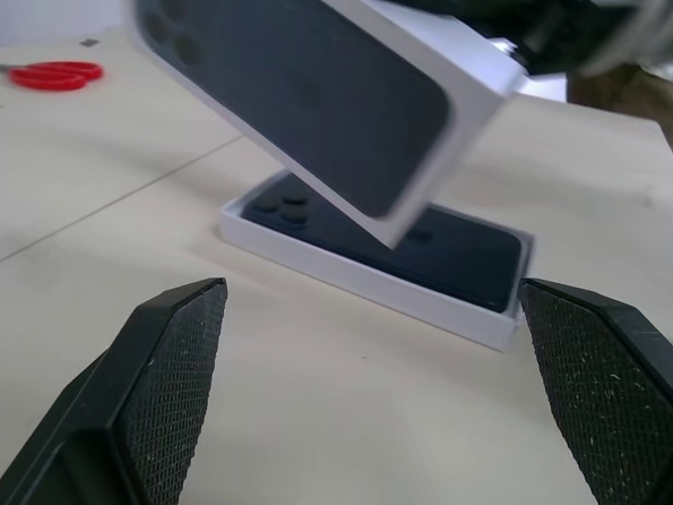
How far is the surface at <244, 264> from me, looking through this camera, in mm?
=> ~248 mm
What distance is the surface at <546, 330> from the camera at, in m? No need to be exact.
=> ~0.09 m
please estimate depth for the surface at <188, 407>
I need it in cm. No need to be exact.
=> ~8 cm
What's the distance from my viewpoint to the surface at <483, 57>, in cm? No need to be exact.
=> ~15 cm
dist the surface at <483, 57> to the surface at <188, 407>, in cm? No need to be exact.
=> ~14 cm
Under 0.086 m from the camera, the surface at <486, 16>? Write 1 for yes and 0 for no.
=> 0
